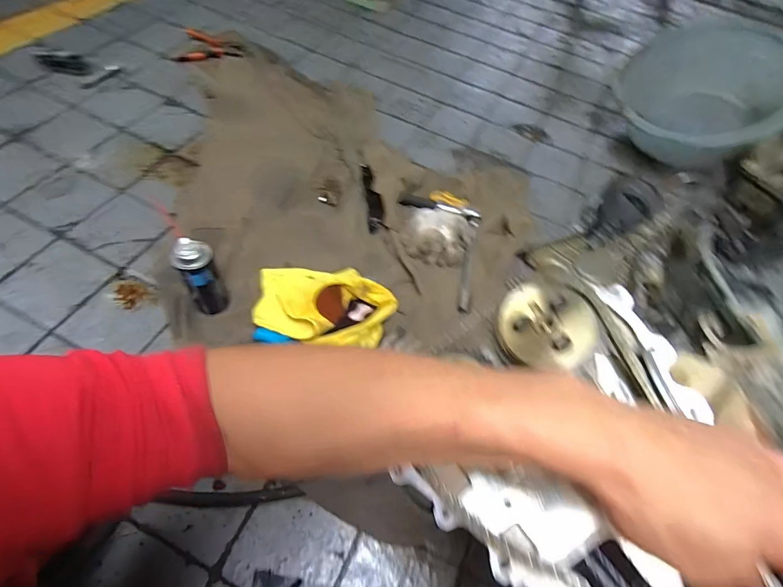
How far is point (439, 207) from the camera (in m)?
0.932
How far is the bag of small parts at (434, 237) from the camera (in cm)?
90.8
